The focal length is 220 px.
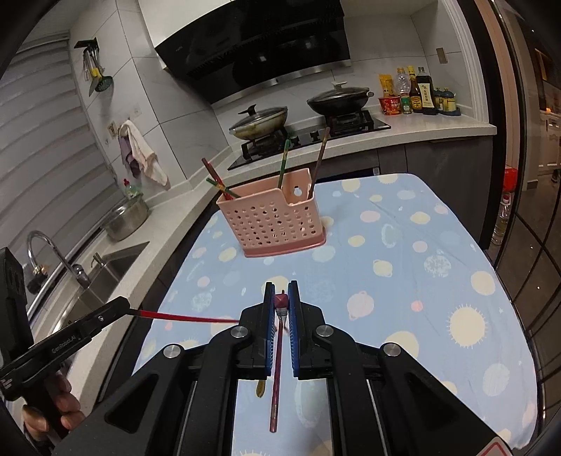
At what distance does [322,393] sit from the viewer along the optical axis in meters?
0.21

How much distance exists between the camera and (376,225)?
0.42 metres

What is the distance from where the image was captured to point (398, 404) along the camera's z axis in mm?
43

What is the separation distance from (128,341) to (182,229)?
15.45 inches

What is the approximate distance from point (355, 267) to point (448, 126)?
0.80m

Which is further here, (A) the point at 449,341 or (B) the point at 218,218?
(B) the point at 218,218

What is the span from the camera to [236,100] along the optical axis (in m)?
1.17

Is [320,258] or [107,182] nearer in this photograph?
[320,258]

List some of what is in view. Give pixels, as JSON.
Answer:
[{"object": "bright red chopstick", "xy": [186, 317]}]

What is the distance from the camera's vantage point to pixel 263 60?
2.924 feet

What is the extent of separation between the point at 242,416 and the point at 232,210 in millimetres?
356

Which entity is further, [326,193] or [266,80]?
[266,80]

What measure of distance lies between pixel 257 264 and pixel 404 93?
1226 millimetres

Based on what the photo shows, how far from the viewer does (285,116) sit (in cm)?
97.6

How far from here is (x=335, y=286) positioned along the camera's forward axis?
345 mm

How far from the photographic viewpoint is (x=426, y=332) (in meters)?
0.22

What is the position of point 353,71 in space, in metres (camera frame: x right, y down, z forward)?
(0.424, -0.972, 0.964)

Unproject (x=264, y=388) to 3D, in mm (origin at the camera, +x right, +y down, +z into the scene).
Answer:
(-23, 205, 240)
